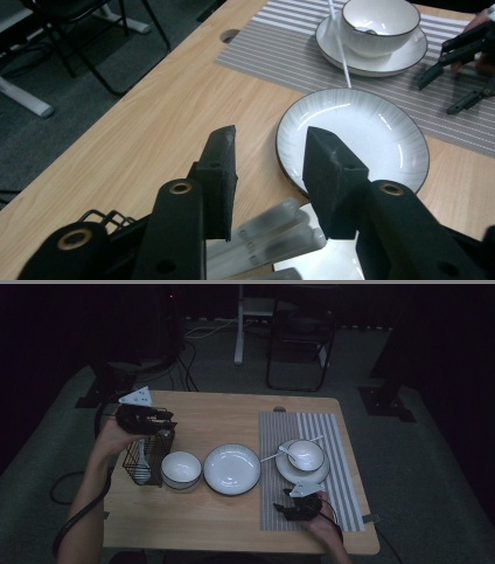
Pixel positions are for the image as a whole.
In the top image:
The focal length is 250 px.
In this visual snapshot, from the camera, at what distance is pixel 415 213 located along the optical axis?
0.061 metres

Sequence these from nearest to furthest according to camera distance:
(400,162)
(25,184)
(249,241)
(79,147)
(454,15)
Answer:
1. (249,241)
2. (400,162)
3. (79,147)
4. (454,15)
5. (25,184)

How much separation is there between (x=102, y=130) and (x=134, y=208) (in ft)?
0.511

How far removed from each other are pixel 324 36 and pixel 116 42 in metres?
1.528

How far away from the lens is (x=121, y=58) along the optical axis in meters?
1.479

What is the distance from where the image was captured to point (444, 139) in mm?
346

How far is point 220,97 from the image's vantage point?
0.424 m

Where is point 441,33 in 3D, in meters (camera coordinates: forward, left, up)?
(0.466, -0.360, 0.199)

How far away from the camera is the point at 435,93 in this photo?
1.277 feet

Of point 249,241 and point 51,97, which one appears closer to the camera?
point 249,241

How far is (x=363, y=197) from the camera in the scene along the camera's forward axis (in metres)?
0.075

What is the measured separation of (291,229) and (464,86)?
45.2 centimetres

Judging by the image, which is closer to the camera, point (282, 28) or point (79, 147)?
point (79, 147)

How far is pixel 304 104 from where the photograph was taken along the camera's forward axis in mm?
357

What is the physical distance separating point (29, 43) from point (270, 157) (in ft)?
6.626

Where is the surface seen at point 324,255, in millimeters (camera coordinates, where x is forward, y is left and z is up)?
(251, -77, -115)

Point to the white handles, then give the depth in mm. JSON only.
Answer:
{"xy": [274, 230], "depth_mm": 111}

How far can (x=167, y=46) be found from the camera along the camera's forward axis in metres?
1.425
